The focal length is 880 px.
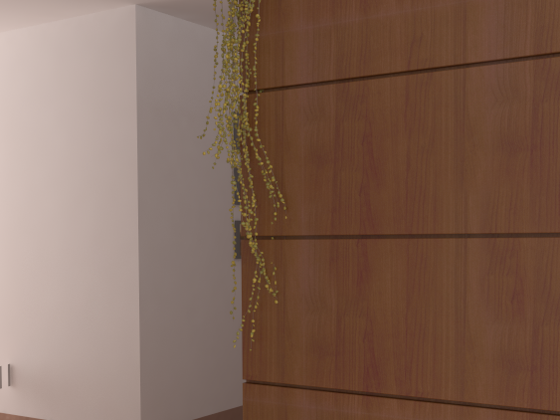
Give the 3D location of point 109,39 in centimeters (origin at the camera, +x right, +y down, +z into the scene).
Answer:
(-97, -97, 502)

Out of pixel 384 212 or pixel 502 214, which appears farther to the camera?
pixel 384 212

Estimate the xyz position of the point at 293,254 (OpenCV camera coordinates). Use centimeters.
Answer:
(4, 12, 236)

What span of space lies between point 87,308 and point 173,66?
1504mm

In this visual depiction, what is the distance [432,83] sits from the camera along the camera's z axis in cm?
217

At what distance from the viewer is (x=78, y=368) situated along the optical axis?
5116mm

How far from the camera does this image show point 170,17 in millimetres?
5190

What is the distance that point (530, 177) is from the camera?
6.69 feet

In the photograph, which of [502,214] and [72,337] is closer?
[502,214]

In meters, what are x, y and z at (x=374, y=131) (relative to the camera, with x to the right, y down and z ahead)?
(0.24, -0.19, 2.25)

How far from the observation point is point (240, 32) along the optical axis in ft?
8.09

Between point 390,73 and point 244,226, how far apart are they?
54 centimetres

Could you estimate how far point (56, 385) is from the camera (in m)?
5.21

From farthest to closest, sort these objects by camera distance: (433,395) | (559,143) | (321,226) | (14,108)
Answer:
(14,108) → (321,226) → (433,395) → (559,143)

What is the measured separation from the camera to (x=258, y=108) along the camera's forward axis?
7.79 ft

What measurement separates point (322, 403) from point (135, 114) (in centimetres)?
295

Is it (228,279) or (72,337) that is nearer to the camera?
(72,337)

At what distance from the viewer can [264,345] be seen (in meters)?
2.40

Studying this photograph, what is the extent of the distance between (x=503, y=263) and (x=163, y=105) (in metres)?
3.35

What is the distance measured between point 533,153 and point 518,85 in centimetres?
16

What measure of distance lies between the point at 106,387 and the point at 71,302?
56 centimetres

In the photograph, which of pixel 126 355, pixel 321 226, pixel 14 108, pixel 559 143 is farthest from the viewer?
pixel 14 108

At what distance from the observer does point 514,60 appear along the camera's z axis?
209cm
